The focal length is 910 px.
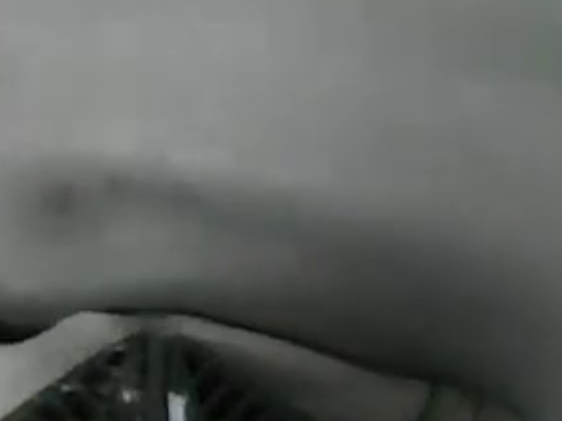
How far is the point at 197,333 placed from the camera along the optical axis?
5.29 inches

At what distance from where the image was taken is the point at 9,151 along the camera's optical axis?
0.427 feet

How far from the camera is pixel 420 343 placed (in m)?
0.14

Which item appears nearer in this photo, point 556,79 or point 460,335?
point 556,79

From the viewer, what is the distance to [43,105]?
0.412 ft

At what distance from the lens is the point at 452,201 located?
0.405ft

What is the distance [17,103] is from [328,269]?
50 millimetres

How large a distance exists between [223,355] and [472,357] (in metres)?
0.04

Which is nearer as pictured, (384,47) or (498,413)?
(384,47)

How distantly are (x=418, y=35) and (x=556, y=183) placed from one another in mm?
26

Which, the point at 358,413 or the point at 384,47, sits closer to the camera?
the point at 384,47

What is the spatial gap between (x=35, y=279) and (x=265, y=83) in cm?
5.1

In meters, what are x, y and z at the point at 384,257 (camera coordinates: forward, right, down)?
(0.129, 0.014, 0.007)

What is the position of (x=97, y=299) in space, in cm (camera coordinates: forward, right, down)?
(14.0, -2.9, 1.4)

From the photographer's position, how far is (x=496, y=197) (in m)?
0.12

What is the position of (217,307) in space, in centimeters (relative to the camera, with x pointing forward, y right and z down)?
(13.7, -1.0, 1.5)

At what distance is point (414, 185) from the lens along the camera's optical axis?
123mm

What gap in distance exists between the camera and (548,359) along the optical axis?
135 millimetres

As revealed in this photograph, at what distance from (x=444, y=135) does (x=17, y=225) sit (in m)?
0.06

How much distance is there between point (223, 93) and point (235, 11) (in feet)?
0.04

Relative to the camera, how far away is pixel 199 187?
0.419 feet
